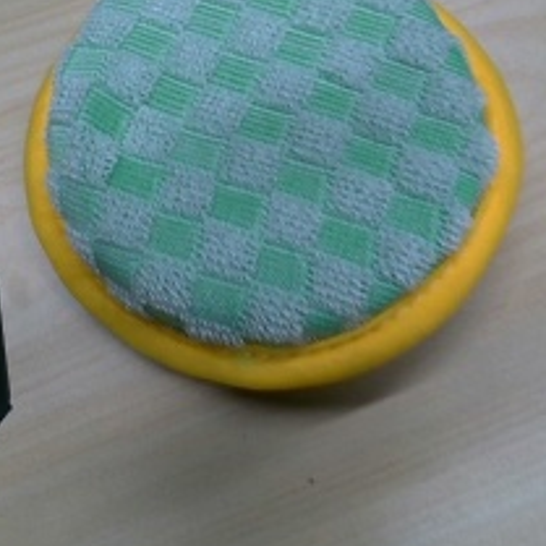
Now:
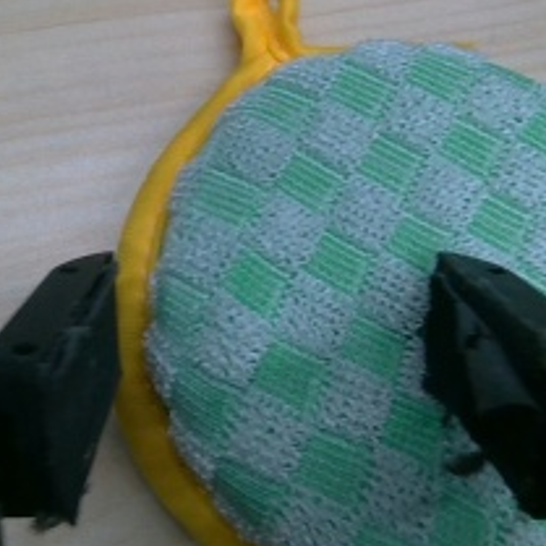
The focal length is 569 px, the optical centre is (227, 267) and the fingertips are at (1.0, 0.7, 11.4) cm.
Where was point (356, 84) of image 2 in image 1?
out of view
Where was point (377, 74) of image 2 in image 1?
out of view
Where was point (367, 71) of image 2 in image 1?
out of view
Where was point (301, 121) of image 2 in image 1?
[141, 3]
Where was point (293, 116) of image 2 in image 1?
[135, 0]
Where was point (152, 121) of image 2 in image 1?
[62, 17]
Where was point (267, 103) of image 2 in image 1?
out of view
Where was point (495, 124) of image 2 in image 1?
out of view
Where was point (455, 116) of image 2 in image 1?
out of view
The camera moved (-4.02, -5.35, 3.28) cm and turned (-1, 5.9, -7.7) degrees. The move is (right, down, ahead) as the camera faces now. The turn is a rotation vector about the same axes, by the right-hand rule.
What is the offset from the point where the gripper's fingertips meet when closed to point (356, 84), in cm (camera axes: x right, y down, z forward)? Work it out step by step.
Match in image 1: out of view, so can't triangulate
Estimated depth ≈ 11.3 cm
Right of the camera = (x - centre x) * depth / focal length = (356 - 227) * 11.3 / 569 = 2.6 cm
Down from the camera = (y - centre y) * depth / focal length = (84 - 267) * 11.3 / 569 = -3.6 cm
Offset = (right, down, depth) - fingertips = (2.6, -3.6, 11.3) - (1.0, 0.7, 11.4) = (1.6, -4.3, -0.1) cm
Would the fingertips close on that exact spot? no
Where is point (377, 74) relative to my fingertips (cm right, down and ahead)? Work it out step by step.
Match in image 1: out of view, so can't triangulate
Estimated depth ≈ 12.2 cm
Right of the camera = (x - centre x) * depth / focal length = (377 - 227) * 12.2 / 569 = 3.2 cm
Down from the camera = (y - centre y) * depth / focal length = (74 - 267) * 12.2 / 569 = -4.1 cm
Offset = (right, down, depth) - fingertips = (3.2, -4.1, 12.2) - (1.0, 0.7, 11.4) = (2.2, -4.8, 0.8) cm
Would the fingertips close on that exact spot? no
